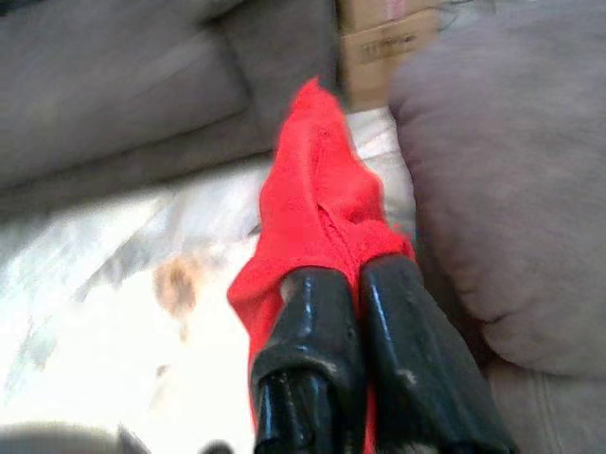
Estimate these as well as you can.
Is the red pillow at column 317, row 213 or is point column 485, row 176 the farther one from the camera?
Point column 485, row 176 is deeper.
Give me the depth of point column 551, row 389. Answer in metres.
It's roughly 0.267 m from the lens.
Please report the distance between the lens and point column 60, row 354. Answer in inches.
Somewhere near 34.3 in.
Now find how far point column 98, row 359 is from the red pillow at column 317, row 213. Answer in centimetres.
91.8 cm
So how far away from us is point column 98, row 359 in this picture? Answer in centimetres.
Looks like 83.9 cm.
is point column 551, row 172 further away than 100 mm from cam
yes
